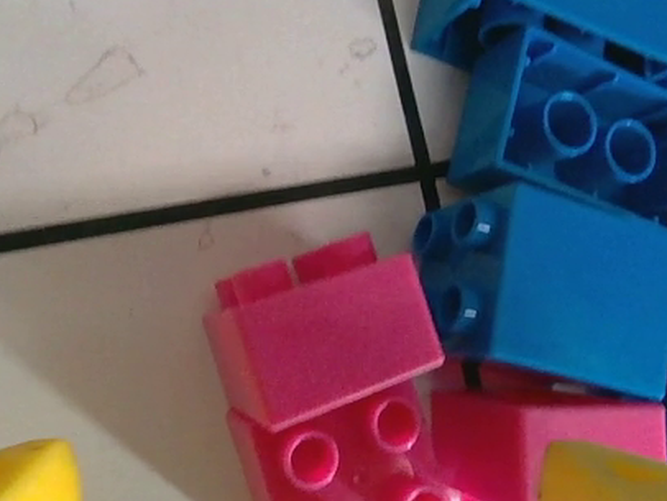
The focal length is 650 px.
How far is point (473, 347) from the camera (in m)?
0.116
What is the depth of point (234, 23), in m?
0.138
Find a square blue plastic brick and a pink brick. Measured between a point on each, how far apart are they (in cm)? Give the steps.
Square blue plastic brick: pixel (554, 117), depth ≈ 13.7 cm
Pink brick: pixel (309, 347), depth ≈ 10.1 cm
Difference in the image plane ≈ 6.7 cm
Depth difference = 13.7 − 10.1 = 3.6 cm
Distance = √(difference in the image plane² + depth difference²) = √(6.7² + 3.6²) = 7.6 cm
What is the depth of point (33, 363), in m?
0.117
